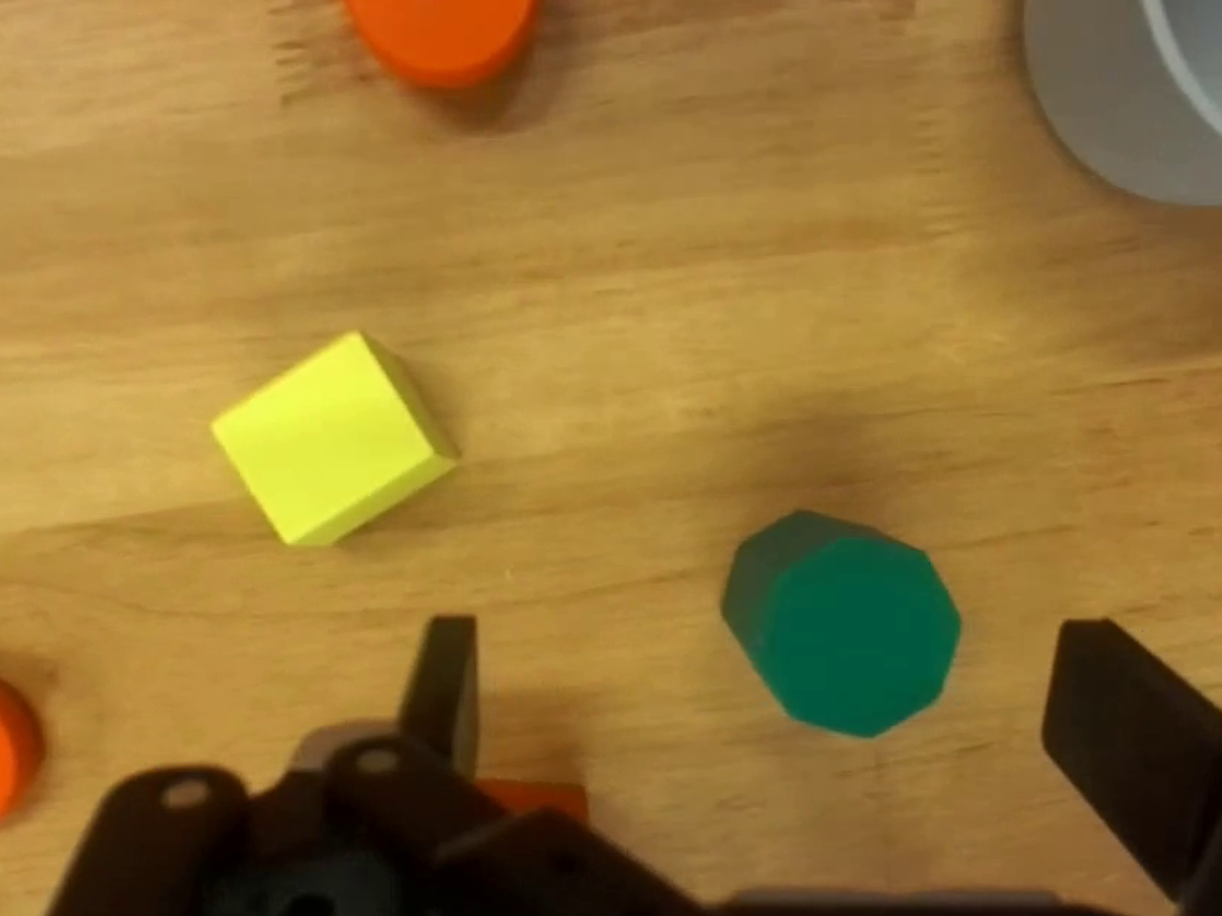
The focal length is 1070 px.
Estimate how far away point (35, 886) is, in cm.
24.5
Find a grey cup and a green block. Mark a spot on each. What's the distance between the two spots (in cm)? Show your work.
Grey cup: at (1098, 119), depth: about 19.7 cm
Green block: at (862, 637), depth: about 19.7 cm
Gap across the image: about 10.5 cm
Depth gap = 19.7 - 19.7 = 0.0 cm
Total distance = sqrt(gap across the image^2 + depth gap^2) = sqrt(10.5^2 + 0.0^2) = 10.5 cm
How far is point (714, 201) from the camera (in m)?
0.22
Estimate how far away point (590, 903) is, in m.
0.09
